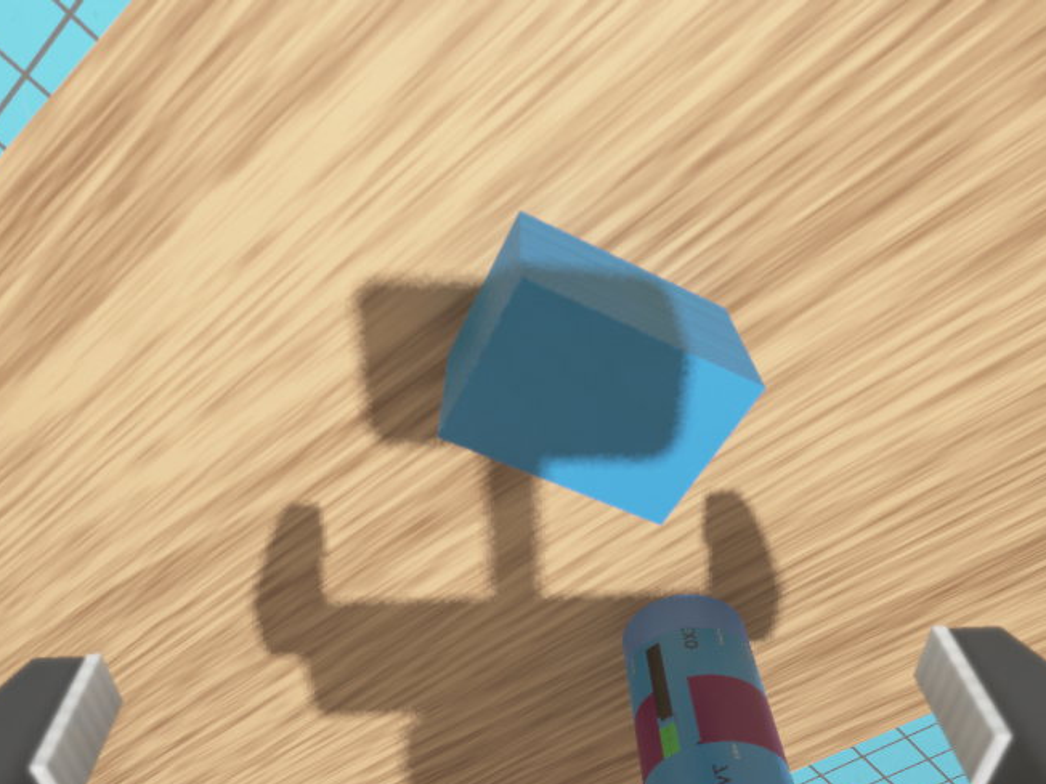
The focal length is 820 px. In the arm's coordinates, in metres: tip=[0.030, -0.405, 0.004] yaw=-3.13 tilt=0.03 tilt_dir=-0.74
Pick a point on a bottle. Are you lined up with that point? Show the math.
Bottle: pixel (709, 741)
Spot straight below the gripper: (515, 359)
Error right in the image ≈ 0.052 m
Error up in the image ≈ -0.116 m
Image right, in the arm's axes = (cos(yaw), sin(yaw)) = (cos(-3.13), sin(-3.13)) = (-1.000, -0.012)
Image up, in the arm's axes = (-sin(yaw), cos(yaw)) = (0.012, -1.000)
Move = error right * image right + error up * image up = 0.052 * (-1.000, -0.012) + (-0.116) * (0.012, -1.000) = (-0.053, 0.115) m
Goal = tip + move = (0.030, -0.405) + (-0.053, 0.115) = (-0.023, -0.290) m
Distance to move = sqrt((-0.053)^2 + 0.115^2) = 0.127 m
Lined up (within 0.02 m)? 0.127 >= 0.02, so no
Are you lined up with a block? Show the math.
Block: pixel (594, 374)
Spot straight below the gripper: (515, 359)
Error right in the image ≈ 0.017 m
Error up in the image ≈ -0.004 m
Image right, in the arm's axes = (cos(yaw), sin(yaw)) = (cos(-3.13), sin(-3.13)) = (-1.000, -0.012)
Image up, in the arm's axes = (-sin(yaw), cos(yaw)) = (0.012, -1.000)
Move = error right * image right + error up * image up = 0.017 * (-1.000, -0.012) + (-0.004) * (0.012, -1.000) = (-0.017, 0.004) m
Goal = tip + move = (0.030, -0.405) + (-0.017, 0.004) = (0.013, -0.401) m
Distance to move = sqrt((-0.017)^2 + 0.004^2) = 0.017 m
Lined up (within 0.02 m)? 0.017 < 0.02, so yes
